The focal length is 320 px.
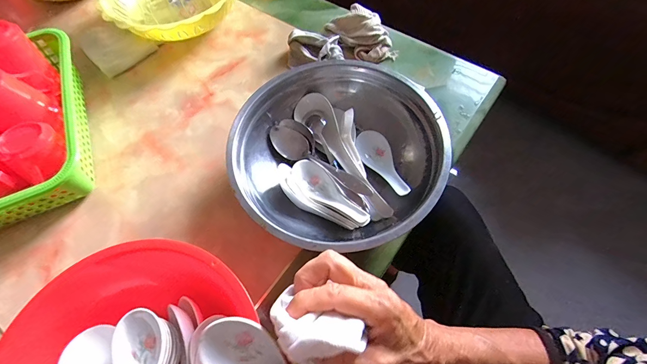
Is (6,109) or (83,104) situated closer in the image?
(6,109)

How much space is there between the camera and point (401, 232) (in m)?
0.334

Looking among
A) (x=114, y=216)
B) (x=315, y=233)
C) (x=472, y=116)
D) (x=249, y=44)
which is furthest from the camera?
(x=249, y=44)

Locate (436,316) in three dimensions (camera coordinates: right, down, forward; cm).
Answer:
(18.1, 21.6, 51.6)

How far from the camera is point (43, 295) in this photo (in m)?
0.311

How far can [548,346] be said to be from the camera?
289mm

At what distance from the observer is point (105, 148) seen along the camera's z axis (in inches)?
19.04

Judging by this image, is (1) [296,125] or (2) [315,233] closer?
(2) [315,233]

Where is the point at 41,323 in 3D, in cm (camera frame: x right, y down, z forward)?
(-27.5, 13.8, 31.3)

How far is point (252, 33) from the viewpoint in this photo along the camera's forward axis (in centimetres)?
58.0

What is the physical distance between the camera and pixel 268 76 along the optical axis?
52.8cm

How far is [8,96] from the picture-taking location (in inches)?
15.98

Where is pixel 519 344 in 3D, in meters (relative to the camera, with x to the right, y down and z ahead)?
(0.174, 0.144, 0.285)

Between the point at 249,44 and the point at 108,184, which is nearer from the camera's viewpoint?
the point at 108,184

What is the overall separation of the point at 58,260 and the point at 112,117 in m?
0.224

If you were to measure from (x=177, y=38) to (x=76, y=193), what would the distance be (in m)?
0.290

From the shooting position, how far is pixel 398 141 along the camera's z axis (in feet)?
1.413

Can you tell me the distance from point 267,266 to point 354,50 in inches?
14.49

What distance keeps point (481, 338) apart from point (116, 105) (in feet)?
1.925

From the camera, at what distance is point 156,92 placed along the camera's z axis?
52.7 cm

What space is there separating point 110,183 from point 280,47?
34.0 centimetres

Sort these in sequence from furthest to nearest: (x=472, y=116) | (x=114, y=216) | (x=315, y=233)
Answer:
(x=472, y=116) > (x=114, y=216) > (x=315, y=233)

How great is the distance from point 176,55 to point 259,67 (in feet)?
0.506
